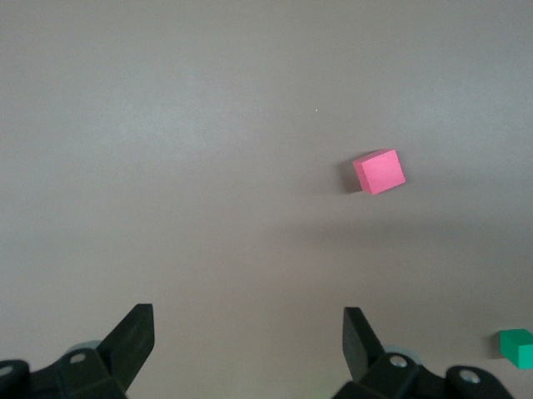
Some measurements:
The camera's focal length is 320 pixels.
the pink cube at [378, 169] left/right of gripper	right
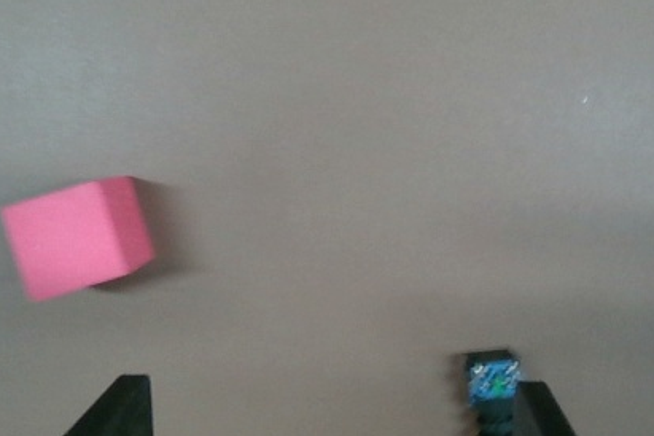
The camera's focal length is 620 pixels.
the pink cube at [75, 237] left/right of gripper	left
